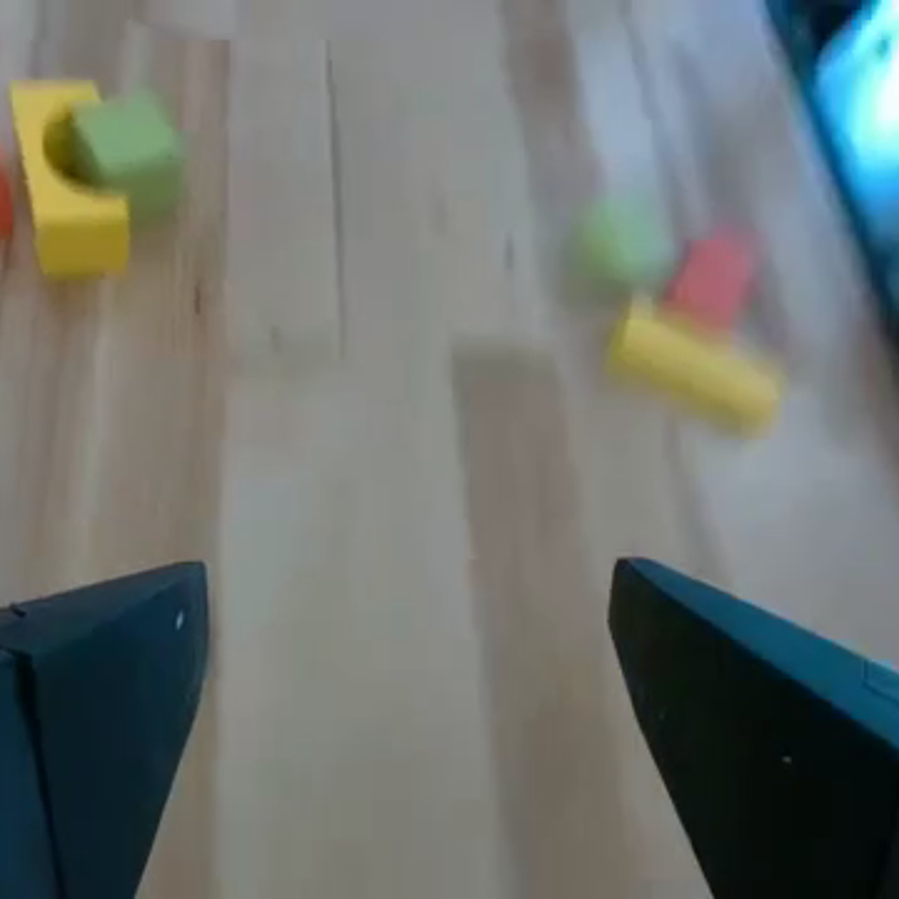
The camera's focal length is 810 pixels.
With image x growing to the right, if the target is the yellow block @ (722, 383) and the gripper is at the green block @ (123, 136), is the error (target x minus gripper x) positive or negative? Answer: positive
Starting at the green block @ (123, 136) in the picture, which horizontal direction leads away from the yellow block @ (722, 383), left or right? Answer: left
